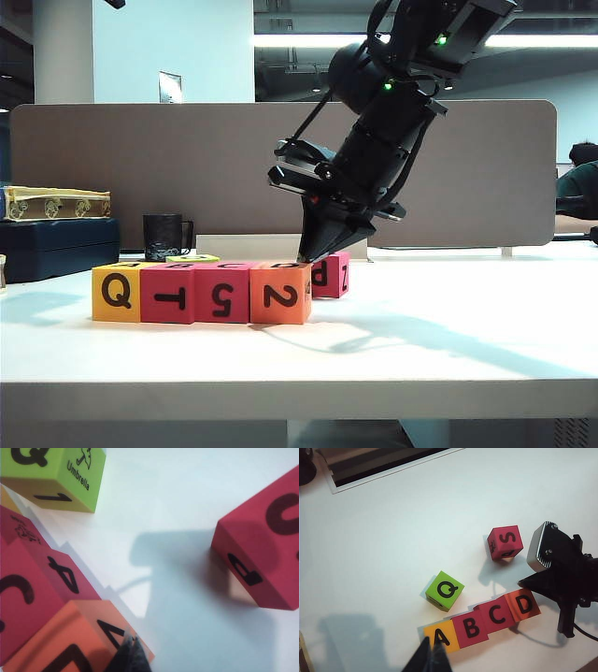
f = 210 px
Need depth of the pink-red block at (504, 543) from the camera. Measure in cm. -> 40.8
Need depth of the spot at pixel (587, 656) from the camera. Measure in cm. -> 40.0
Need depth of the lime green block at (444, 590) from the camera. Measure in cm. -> 37.1
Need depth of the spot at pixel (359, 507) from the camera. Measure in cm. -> 46.5
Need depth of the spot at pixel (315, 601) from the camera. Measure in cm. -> 39.7
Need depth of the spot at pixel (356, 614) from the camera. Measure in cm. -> 39.5
